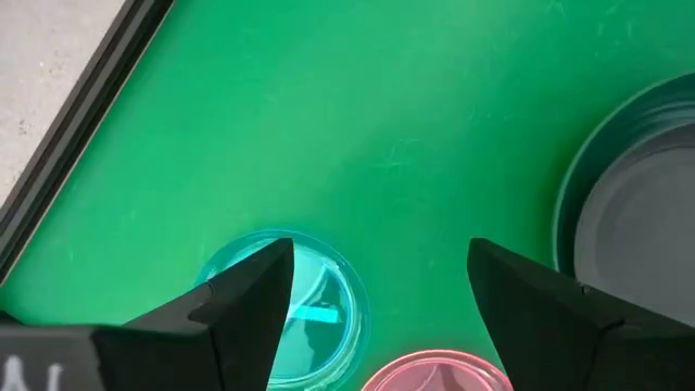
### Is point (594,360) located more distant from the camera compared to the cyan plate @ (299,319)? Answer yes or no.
no

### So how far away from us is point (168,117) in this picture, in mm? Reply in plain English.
From the lens, point (168,117) is about 310 millimeters away.

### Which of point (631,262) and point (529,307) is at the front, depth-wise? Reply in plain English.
Of point (631,262) and point (529,307), nearest the camera position is point (529,307).

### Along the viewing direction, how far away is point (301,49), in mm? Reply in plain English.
The range from the camera to point (301,49) is 303 millimeters.

